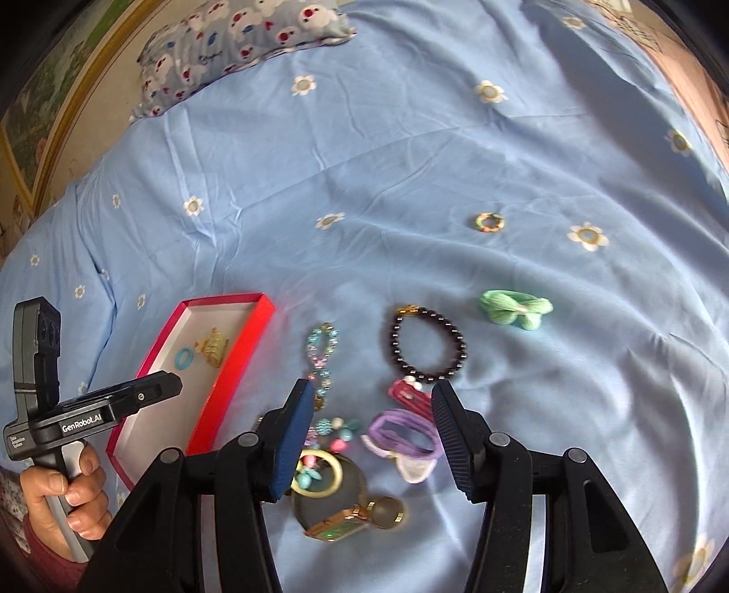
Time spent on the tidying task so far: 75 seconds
Query: Given pixel (216,257) and the red clip @ (410,394), return the one farther from the camera.
Result: pixel (216,257)
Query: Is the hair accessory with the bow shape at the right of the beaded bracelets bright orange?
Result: No, it's light green.
Query: Kindly provide the distance between the box @ (237,350) and pixel (508,110). (in meters) No need to be exact. Number only.
Result: 0.49
Query: What's the camera depth reading for the gold-trimmed trinket @ (350,519) in meters? No need to be exact. Number only.
Result: 0.13
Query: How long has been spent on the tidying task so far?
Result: 75 seconds
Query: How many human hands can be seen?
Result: One
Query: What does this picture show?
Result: Bracelets, hair accessories and other small items lie on a blue flowered sheet beside an open box, with black gripper jaws in front and a hand holding another gripper at the left.
Query: How much distance separates the camera from the box @ (237,350) in meters? No need to be exact. Number only.
Result: 0.27
